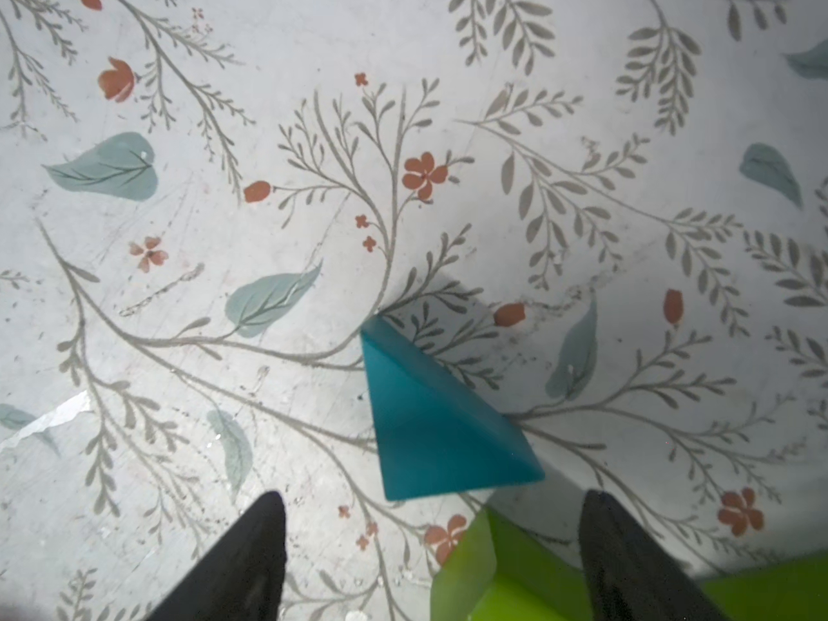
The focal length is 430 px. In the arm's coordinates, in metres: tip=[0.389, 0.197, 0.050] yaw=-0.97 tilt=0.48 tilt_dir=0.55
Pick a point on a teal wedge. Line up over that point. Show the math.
Teal wedge: at (436, 422)
Where the gripper would land: (439, 488)
Offset right in the picture ≈ -0.001 m
Offset up in the picture ≈ 0.016 m
Picture right, in the arm's axes = (cos(yaw), sin(yaw)) = (cos(-0.97), sin(-0.97)) = (0.565, -0.825)
Picture up, in the arm's axes = (-sin(yaw), cos(yaw)) = (0.825, 0.565)
Move = offset right × picture right + offset up × picture up = -0.001 × (0.565, -0.825) + 0.016 × (0.825, 0.565) = (0.013, 0.010) m
Target = tip + move = (0.389, 0.197) + (0.013, 0.010) = (0.402, 0.207) m
Distance to move = √(0.013² + 0.010²) = 0.016 m
Lined up to begin with (within 0.02 m)? 0.016 < 0.02, so yes
